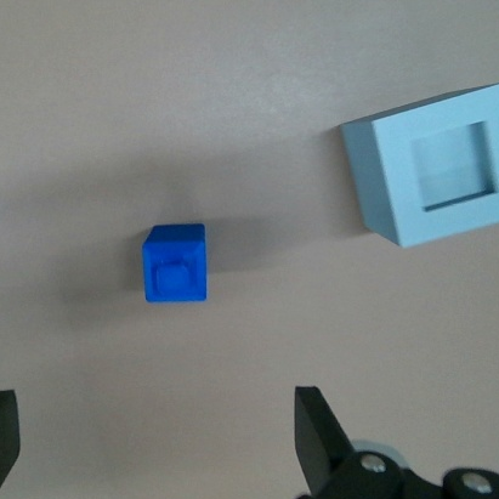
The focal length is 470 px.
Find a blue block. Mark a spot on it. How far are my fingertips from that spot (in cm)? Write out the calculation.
Where the fingertips would meet: pixel (160, 385), depth: about 15.5 cm
Blue block: pixel (440, 163), depth: about 31.9 cm
Forward = object depth - fingertip depth = 31.9 - 15.5 = 16.4 cm
Right of the fingertips: about 18.1 cm
Down from the fingertips: about -9.5 cm
Total distance = sqrt(forward^2 + right^2 + down^2) = sqrt(16.4^2 + 18.1^2 + (-9.5)^2) = 26.2 cm
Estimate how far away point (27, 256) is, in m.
0.417
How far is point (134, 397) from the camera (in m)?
0.436
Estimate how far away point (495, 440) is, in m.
0.426
